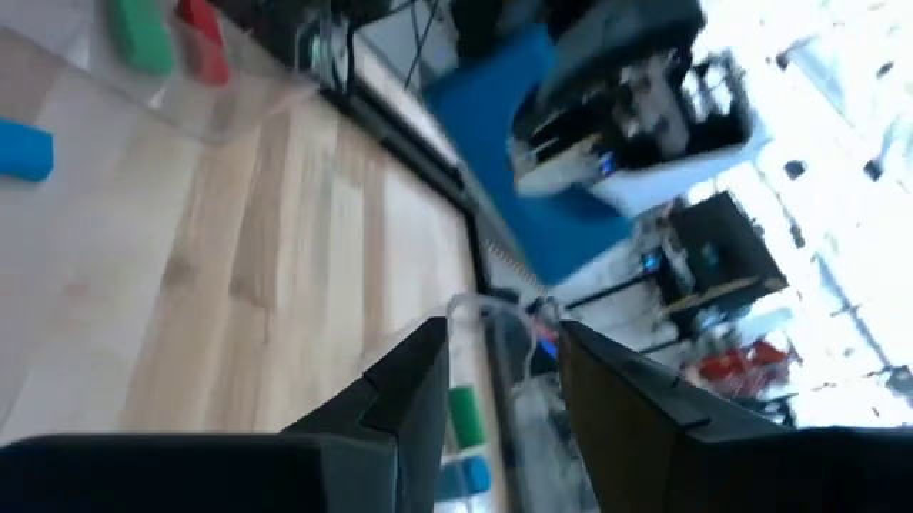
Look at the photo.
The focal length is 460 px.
Checking alignment with the green block at <140, 36>: does the arm go left or right? left
Please estimate how far the blue block at <26, 143> lies ahead of the gripper tips along its pointing axis. Say it as you would aloud. fifteen centimetres
Sideways and up-down adjustment to point the claw at the blue block at <26, 143>? Say it as you would aloud. left by twenty-four centimetres, then up by three centimetres
How far is the green block at <140, 36> beyond where the jaws currently end, along the gripper axis? Say it as you would aloud. twenty-one centimetres
